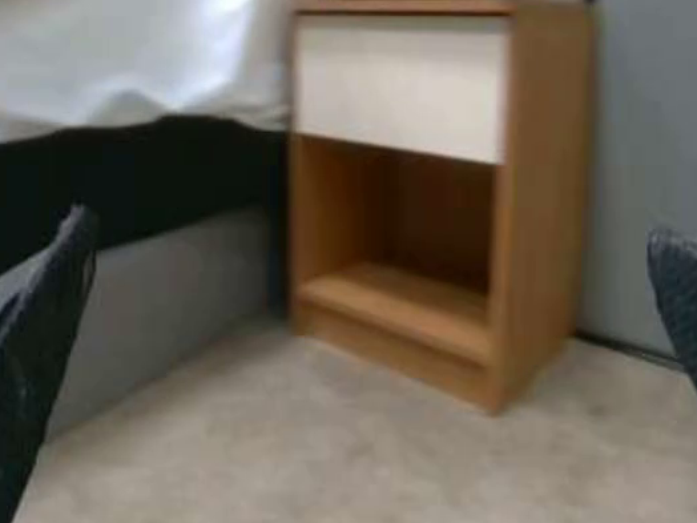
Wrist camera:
- pixel (x=624, y=281) z-depth: 111.8 cm.
- range to pixel (x=173, y=467): 76.8 cm.
- estimated depth of pixel (x=107, y=201): 87.3 cm.
- camera depth of pixel (x=371, y=237): 126.6 cm.
- closer to camera (pixel (x=144, y=117) vs pixel (x=216, y=234)): Pixel (x=144, y=117).
